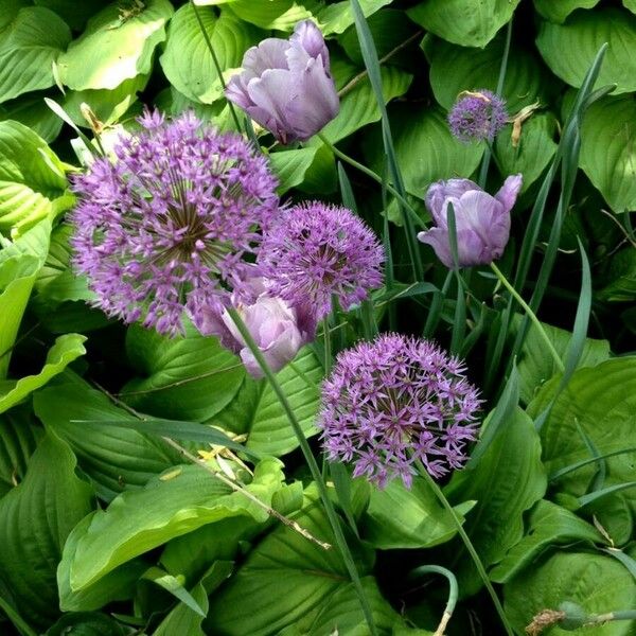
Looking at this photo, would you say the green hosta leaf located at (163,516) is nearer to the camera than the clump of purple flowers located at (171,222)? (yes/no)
no

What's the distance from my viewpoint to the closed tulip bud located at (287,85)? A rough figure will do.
80 cm

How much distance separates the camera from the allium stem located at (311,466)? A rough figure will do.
70 cm

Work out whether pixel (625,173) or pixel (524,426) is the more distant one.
pixel (625,173)

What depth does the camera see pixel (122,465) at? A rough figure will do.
97 cm

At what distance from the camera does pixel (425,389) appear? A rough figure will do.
74 cm

